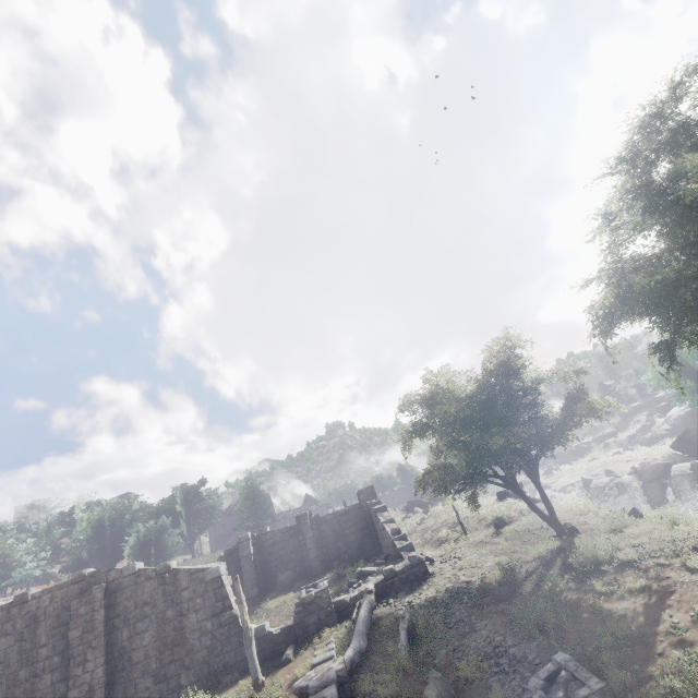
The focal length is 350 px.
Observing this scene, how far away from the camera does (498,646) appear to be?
32.0 ft

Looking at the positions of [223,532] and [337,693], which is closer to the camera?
[337,693]

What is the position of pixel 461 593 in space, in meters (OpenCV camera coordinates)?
(4.48, 9.71, 13.84)

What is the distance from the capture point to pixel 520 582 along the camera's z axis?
507 inches

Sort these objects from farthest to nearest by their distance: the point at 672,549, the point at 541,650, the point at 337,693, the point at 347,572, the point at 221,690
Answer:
1. the point at 347,572
2. the point at 221,690
3. the point at 672,549
4. the point at 337,693
5. the point at 541,650

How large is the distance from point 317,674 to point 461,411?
1073 centimetres

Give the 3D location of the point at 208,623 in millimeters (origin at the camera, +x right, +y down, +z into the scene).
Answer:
(-6124, 11986, 15250)

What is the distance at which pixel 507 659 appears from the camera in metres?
9.18

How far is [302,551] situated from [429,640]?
15.2 metres

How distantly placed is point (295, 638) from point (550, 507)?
40.6 ft

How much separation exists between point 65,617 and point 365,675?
13685 millimetres

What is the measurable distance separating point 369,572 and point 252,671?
6.78 metres

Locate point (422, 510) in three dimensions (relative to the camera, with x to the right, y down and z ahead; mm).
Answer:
(9090, 19998, 43094)

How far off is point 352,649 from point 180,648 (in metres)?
8.15

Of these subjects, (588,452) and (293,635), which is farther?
(588,452)

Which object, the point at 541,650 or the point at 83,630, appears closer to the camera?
the point at 541,650

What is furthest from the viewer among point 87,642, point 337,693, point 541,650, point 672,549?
point 87,642

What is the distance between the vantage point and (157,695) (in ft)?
46.1

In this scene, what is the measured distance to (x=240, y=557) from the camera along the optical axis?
23.5 m

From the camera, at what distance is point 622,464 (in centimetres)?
5156

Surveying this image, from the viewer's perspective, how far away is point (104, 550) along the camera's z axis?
1882 inches

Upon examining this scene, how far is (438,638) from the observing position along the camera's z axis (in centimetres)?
1139

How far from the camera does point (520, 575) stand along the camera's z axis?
13359 mm
